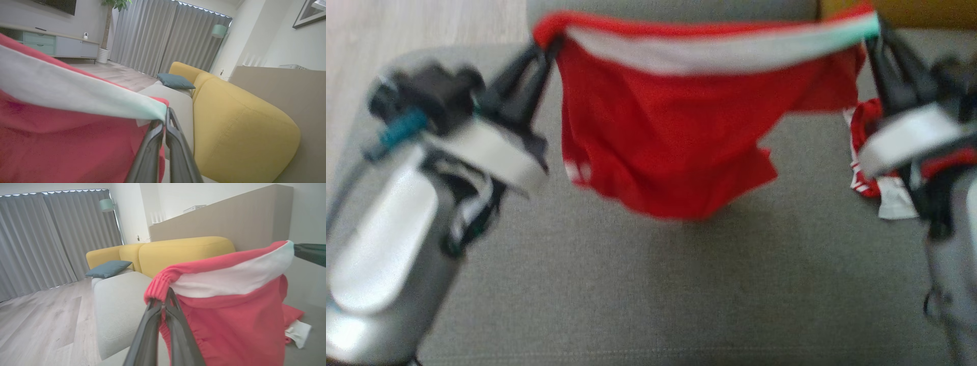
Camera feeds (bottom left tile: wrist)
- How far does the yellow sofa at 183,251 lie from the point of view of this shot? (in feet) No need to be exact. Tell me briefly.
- I'd estimate 3 feet.
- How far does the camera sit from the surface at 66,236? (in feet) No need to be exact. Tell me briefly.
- The depth is 9 feet.
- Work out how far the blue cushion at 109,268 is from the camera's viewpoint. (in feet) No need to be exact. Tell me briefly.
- The blue cushion at 109,268 sits about 5 feet away.
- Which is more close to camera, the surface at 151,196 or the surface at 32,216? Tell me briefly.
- Looks like the surface at 151,196.
